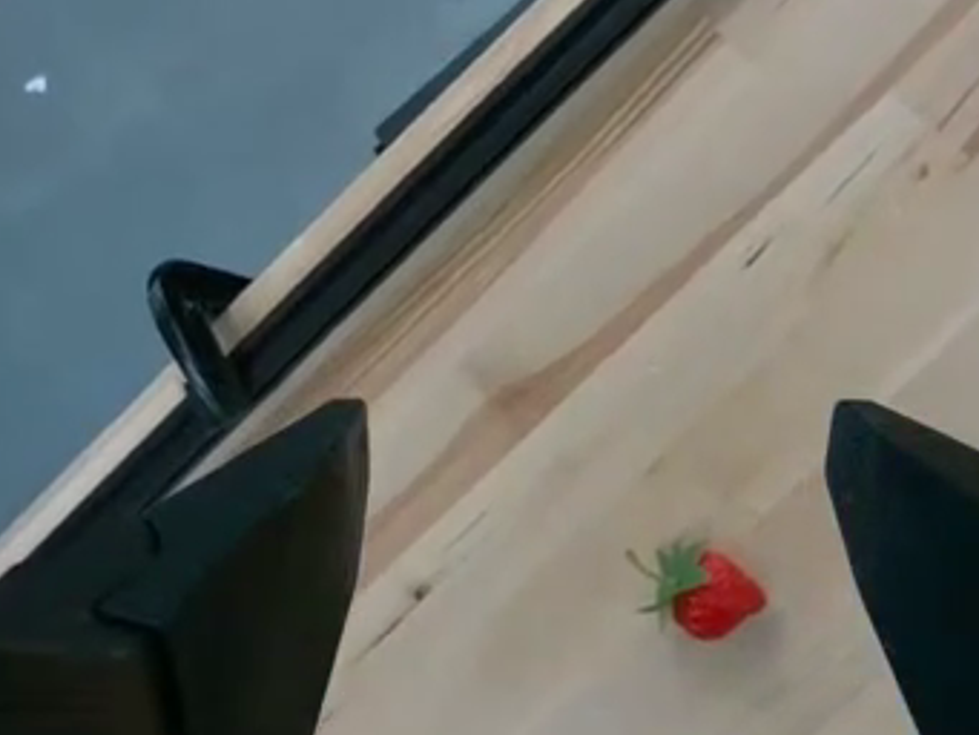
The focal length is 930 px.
Compute the distance along the gripper's forward axis from the finger tips to the strawberry at column 713, row 595. A rough figure will do. Answer in a sentence.
Ignoring sideways offset, the strawberry at column 713, row 595 is ahead of the fingertips along the approach axis by 7 inches.
You're trying to reach the strawberry at column 713, row 595. Move left or right? Answer in a sentence.
To center on the strawberry at column 713, row 595, the arm must translate right.
